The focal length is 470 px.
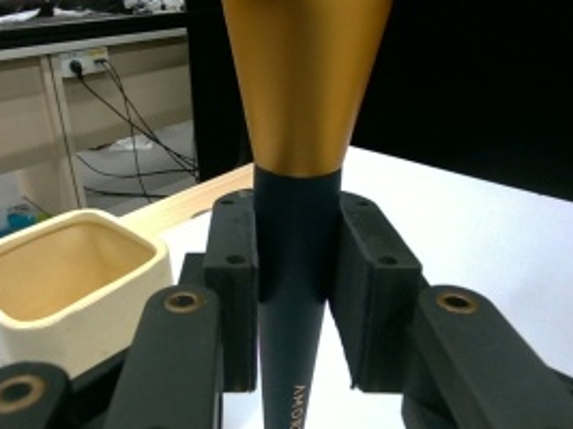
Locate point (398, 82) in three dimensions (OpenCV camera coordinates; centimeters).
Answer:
(26.7, -32.0, 113.5)

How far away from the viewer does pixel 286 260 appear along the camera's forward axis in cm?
8.6

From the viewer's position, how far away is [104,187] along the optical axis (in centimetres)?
208.2

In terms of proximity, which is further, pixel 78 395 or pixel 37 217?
pixel 37 217

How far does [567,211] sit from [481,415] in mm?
523

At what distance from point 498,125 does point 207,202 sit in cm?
73.5

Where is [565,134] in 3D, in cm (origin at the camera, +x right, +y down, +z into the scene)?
(54.1, -15.8, 93.8)

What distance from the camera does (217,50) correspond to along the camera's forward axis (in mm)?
1382

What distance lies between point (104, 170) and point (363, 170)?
1.879 meters

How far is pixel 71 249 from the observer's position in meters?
0.256

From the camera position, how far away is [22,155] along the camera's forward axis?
147.8 centimetres

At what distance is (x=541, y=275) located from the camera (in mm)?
401

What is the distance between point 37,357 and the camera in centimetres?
18.0

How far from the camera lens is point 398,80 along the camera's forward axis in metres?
1.132

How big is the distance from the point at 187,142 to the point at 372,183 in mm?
1592

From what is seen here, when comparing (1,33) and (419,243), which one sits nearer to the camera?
(419,243)

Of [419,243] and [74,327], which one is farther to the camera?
[419,243]
